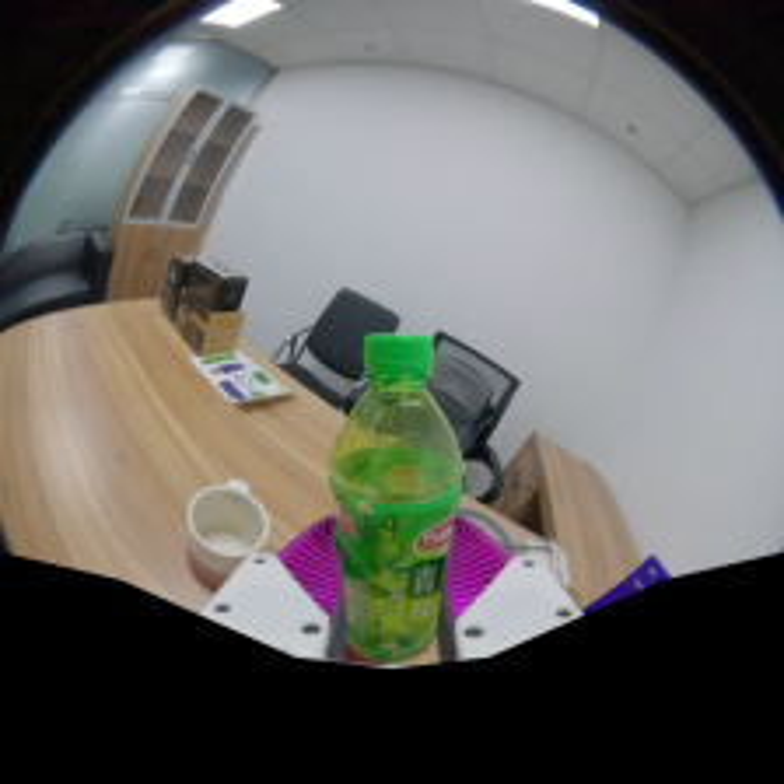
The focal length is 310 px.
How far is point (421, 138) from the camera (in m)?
1.301
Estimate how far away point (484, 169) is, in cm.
125.9
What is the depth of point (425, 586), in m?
0.102
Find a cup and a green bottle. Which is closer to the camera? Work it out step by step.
Cup: at (225, 523), depth ≈ 24.7 cm
Green bottle: at (397, 467), depth ≈ 9.2 cm
Comparison: 9.2 < 24.7
Closer: green bottle
